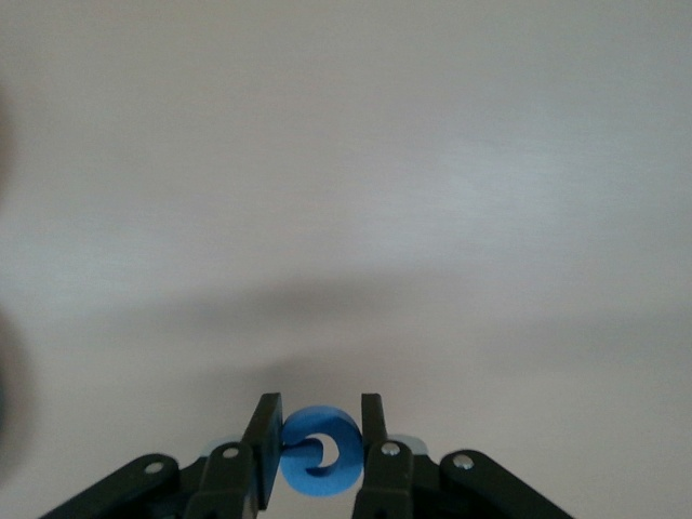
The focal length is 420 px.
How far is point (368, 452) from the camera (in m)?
0.119
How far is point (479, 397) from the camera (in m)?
0.289
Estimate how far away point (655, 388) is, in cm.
27.7
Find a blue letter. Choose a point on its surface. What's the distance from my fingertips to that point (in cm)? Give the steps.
Where the fingertips would meet: pixel (321, 413), depth ≈ 16.4 cm
Blue letter: pixel (318, 465), depth ≈ 14.9 cm
Forward = object depth - fingertip depth = 14.9 - 16.4 = -1.5 cm
Right of the fingertips ≈ 0.0 cm
Down from the fingertips ≈ 1.3 cm
Distance = √(forward² + right² + down²) = √((-1.5)² + 0.0² + 1.3²) = 2.0 cm
